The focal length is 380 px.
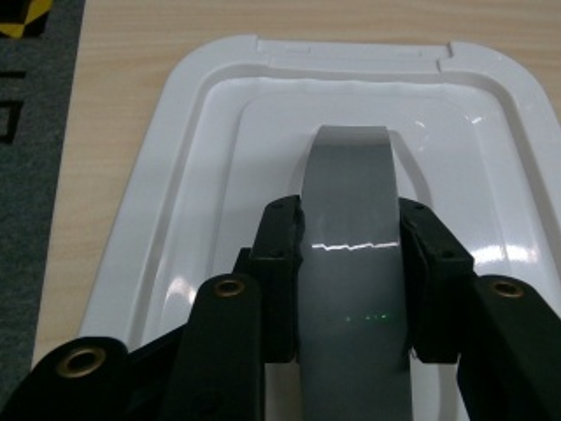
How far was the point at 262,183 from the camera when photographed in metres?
0.172

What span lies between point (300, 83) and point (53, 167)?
2.792 ft

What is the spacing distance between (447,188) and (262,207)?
0.088m

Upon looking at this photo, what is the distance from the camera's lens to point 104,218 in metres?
0.166

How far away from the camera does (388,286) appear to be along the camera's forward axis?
83 millimetres

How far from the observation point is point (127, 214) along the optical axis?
0.158 meters

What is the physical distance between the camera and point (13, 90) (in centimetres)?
95.9

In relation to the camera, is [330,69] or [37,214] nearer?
[330,69]

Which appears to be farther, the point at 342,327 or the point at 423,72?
the point at 423,72

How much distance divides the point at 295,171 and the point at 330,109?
0.040 metres

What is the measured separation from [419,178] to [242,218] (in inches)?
3.35

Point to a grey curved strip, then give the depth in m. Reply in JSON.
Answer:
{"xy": [353, 264], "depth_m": 0.086}

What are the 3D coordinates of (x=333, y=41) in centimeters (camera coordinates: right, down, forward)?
(3.1, -9.7, 21.5)

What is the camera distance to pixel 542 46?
22.5 cm

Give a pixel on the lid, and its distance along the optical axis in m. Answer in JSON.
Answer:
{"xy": [204, 176], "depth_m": 0.172}

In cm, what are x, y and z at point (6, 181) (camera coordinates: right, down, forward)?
(-58.4, -6.2, 85.9)

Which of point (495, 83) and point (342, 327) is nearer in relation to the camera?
point (342, 327)

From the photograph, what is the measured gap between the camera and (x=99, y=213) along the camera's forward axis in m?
0.167

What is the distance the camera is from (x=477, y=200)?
0.569 feet
